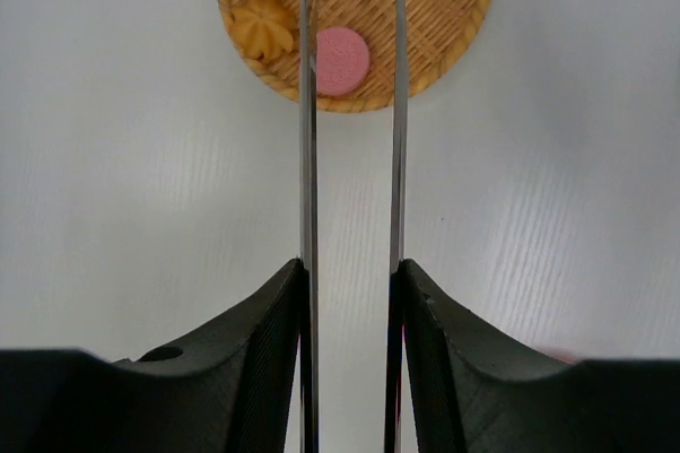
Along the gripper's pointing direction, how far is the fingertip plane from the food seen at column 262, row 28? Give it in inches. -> 7.2 inches.
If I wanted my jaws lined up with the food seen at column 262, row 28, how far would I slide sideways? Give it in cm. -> Left 5.8 centimetres.
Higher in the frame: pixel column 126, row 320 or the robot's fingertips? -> The robot's fingertips.
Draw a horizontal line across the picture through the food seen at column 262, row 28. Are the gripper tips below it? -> Yes.
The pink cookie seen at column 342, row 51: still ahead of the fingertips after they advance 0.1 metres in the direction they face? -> Yes.
